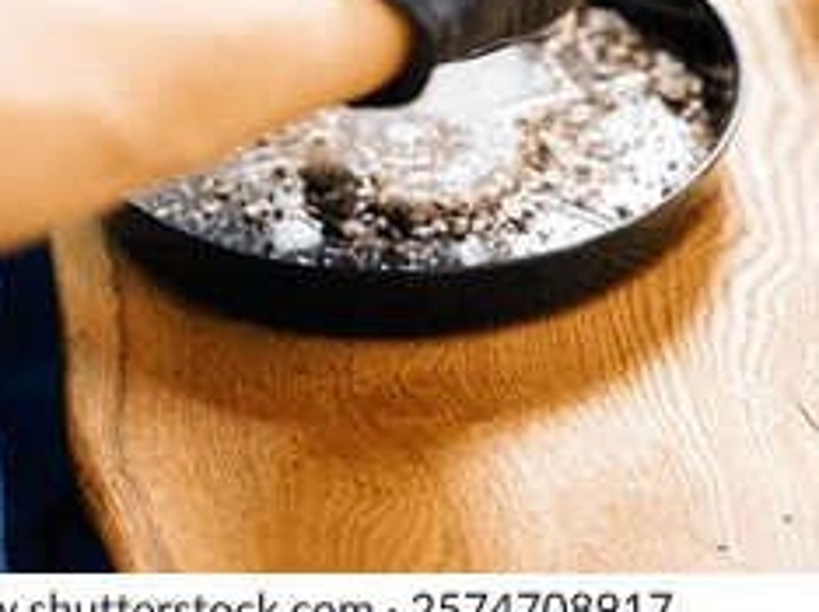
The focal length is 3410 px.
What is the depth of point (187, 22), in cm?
108.4
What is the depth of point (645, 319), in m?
1.271
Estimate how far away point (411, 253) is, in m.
1.273
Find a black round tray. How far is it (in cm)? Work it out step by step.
Position in the image: (460, 281)
Edges: (222, 309), (733, 127)
Span in the image = √((733 − 222)² + (309 − 127)²) = 542 px
Physical span ≈ 20.1 cm
Distance from the camera = focal length × physical span ÷ span in the image = 3410 × 20.1 ÷ 542 = 126.5 cm
